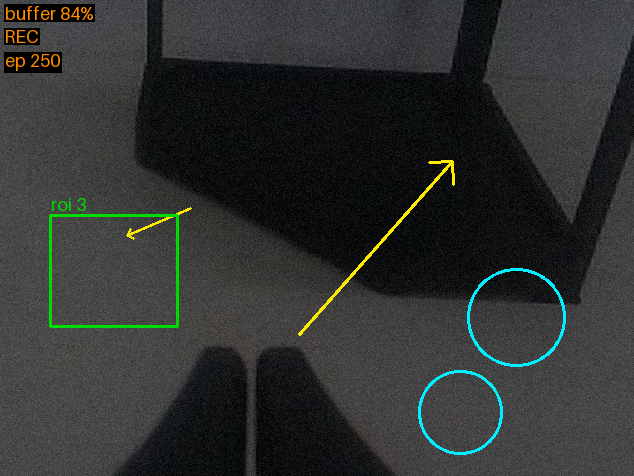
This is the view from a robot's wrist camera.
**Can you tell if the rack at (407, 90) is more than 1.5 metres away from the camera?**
no

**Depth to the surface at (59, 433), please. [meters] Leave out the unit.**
0.36

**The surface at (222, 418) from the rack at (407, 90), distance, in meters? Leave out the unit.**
0.57

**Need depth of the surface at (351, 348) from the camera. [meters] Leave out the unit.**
0.42

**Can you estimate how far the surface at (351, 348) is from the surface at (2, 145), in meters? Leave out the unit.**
0.27

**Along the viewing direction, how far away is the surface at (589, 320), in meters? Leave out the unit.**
0.46

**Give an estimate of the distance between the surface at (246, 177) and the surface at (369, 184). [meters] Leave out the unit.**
0.07

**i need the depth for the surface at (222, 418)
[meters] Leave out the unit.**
0.09

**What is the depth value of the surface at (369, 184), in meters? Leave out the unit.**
0.53

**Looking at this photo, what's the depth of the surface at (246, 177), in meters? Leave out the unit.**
0.52

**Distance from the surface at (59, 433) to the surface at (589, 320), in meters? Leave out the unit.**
0.26

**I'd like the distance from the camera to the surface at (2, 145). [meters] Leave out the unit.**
0.54

